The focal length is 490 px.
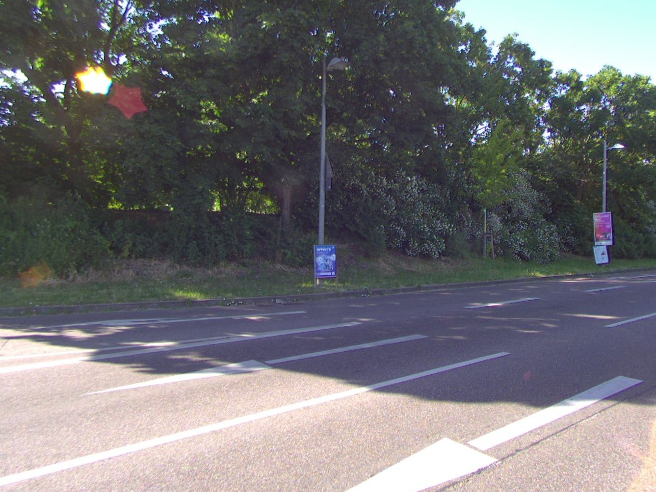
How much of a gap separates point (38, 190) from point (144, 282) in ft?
15.1

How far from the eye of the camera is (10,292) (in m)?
10.7

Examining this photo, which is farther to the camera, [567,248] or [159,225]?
[567,248]

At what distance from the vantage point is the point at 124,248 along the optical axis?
13.6 m

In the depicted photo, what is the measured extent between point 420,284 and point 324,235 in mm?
3877

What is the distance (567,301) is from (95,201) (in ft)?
49.6

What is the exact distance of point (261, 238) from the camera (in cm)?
1724

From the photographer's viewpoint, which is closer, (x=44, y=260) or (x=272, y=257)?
(x=44, y=260)

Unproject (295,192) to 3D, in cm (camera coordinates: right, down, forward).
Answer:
(-132, -208, 1964)

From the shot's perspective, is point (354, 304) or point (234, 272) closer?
point (354, 304)

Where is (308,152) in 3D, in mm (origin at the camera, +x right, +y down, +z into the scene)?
(-649, -3009, 16189)

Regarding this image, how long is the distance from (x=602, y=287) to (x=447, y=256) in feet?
22.8

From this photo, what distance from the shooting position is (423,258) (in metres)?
20.3

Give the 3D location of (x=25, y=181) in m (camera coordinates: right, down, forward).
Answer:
(-10.02, -2.05, 16.18)

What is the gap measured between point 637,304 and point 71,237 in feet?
45.2

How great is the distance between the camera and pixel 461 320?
9.05 metres

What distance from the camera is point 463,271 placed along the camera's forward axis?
19114mm

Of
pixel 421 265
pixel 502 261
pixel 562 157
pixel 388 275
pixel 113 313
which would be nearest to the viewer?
pixel 113 313

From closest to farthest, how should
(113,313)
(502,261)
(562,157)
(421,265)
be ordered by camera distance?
(113,313), (421,265), (502,261), (562,157)

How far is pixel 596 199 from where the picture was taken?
113ft

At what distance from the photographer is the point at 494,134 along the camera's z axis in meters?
22.4

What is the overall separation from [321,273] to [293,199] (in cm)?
591

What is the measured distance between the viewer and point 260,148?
13353mm
